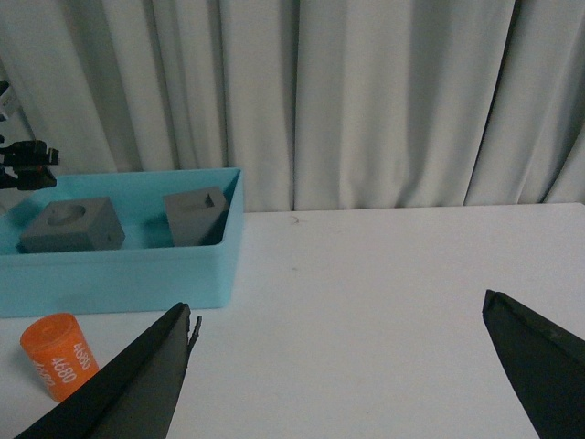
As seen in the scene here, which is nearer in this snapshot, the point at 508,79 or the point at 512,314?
the point at 512,314

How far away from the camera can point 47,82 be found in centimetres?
55.5

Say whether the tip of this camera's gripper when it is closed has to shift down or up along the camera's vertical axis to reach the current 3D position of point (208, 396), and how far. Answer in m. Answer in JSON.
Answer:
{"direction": "down", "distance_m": 0.153}

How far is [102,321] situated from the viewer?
1.507ft

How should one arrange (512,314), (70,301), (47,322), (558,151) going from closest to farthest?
(512,314) → (47,322) → (70,301) → (558,151)

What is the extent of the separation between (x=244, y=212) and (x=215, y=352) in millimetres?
326

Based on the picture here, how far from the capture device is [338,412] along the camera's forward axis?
35.0 cm

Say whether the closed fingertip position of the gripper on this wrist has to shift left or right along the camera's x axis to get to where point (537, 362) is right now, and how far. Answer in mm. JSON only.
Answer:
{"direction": "right", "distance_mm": 47}

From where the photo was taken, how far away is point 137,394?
0.072m

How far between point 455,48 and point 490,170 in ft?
0.757

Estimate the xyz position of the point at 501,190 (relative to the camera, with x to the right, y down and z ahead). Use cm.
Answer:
(38.9, -6.2, 67.4)

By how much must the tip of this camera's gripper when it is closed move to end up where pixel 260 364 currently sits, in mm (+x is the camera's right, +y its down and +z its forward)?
(-44, 133, 300)

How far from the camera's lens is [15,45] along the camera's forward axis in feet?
1.725

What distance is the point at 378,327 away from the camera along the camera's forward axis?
443 mm

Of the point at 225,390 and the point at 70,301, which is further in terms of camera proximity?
the point at 70,301

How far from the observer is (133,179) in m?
0.619

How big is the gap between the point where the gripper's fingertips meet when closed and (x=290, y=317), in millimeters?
372

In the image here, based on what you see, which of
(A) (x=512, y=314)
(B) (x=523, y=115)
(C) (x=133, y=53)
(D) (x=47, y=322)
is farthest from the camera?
(B) (x=523, y=115)

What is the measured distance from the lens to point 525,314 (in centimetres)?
8.6

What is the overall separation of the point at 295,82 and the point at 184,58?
0.171 metres

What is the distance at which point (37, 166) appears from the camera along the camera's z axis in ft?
1.489

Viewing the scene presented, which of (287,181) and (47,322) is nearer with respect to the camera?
(47,322)

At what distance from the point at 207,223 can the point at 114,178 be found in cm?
21.7

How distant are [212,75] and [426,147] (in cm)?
37.2

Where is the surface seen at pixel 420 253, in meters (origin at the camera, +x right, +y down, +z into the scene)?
(0.200, 0.047, 0.569)

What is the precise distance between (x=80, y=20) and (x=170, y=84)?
154mm

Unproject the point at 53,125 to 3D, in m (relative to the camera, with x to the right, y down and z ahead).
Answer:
(-0.393, -0.161, 0.592)
